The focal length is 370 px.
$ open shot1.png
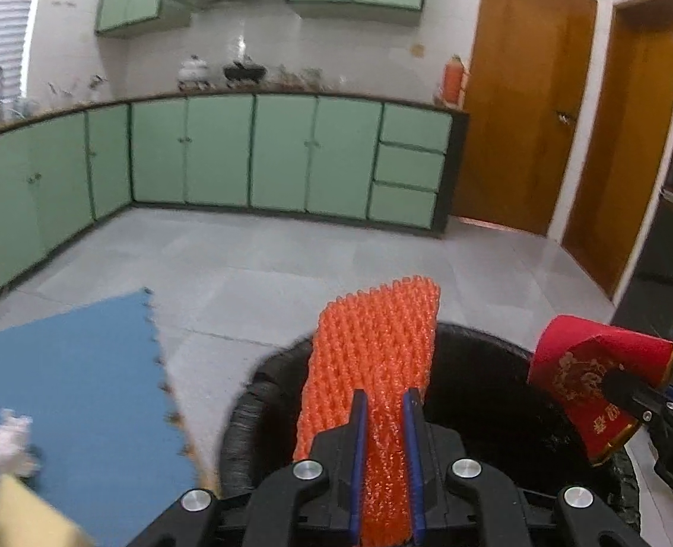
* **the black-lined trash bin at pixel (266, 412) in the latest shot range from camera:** 0.27 metres
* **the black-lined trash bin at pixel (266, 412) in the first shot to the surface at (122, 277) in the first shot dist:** 1.48 metres
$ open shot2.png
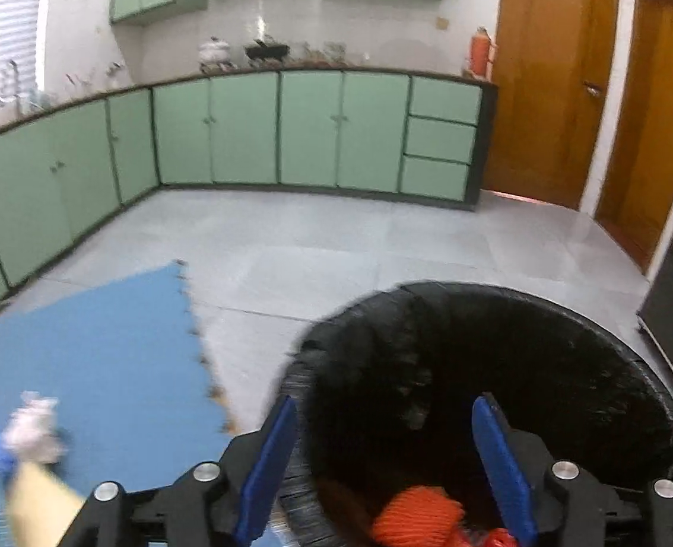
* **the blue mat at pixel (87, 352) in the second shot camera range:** 0.29 metres
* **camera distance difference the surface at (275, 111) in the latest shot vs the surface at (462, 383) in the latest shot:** 1.54 metres
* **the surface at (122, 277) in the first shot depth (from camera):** 1.43 metres
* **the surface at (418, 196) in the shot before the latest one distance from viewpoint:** 1.95 metres
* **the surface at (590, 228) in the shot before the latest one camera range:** 2.07 metres
